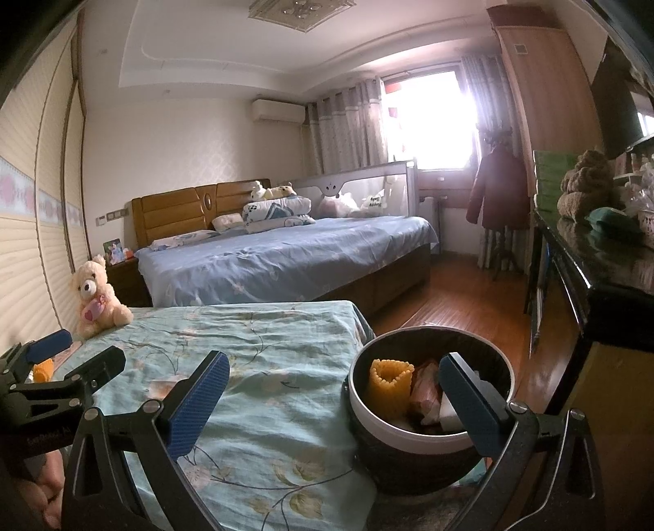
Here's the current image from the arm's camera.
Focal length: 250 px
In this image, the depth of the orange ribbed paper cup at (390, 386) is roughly 0.27 m.
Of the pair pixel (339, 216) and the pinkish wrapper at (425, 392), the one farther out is pixel (339, 216).
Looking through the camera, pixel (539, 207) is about 1.01 m away.
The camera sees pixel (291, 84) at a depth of 2.59 m.
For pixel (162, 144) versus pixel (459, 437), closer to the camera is pixel (459, 437).
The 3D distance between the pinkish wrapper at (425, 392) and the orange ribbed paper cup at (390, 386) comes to 0.05 m.
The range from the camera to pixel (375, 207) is 2.12 m.
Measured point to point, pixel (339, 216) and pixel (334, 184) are 0.33 m apart.
